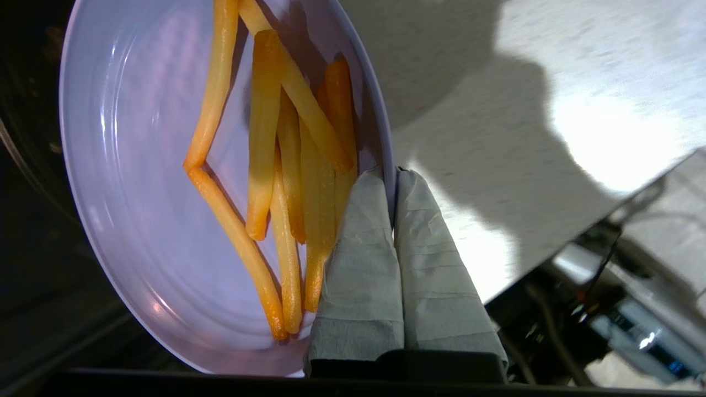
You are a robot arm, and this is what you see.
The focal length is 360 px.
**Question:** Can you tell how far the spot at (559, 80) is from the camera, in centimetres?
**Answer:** Estimated at 19.4 cm.

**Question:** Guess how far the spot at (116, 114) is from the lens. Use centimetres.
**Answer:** It's about 18.4 cm away.

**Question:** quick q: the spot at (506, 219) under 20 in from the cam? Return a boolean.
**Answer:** true

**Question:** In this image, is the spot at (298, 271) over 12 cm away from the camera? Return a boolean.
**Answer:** true

